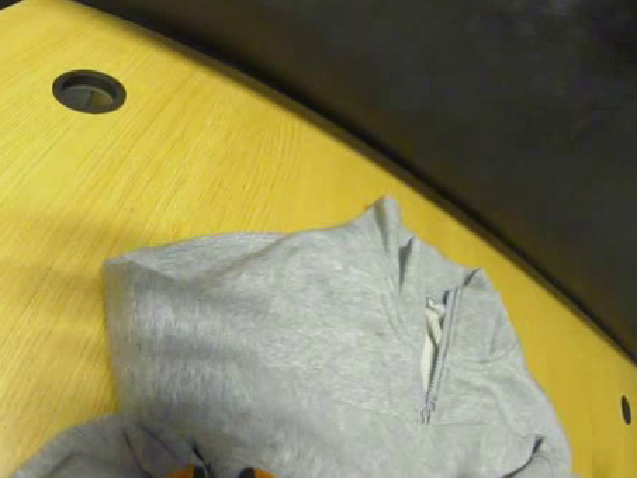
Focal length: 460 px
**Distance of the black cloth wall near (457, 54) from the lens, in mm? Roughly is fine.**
309 mm

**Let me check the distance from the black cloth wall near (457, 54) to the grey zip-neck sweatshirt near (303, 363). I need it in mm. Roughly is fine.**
275 mm

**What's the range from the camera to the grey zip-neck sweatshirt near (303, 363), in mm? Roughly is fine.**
238 mm

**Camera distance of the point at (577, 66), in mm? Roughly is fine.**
296 mm

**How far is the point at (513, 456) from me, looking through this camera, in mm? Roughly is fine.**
288 mm

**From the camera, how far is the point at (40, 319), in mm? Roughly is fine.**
180 mm

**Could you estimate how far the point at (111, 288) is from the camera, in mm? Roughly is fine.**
205 mm

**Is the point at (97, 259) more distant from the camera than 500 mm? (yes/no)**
No

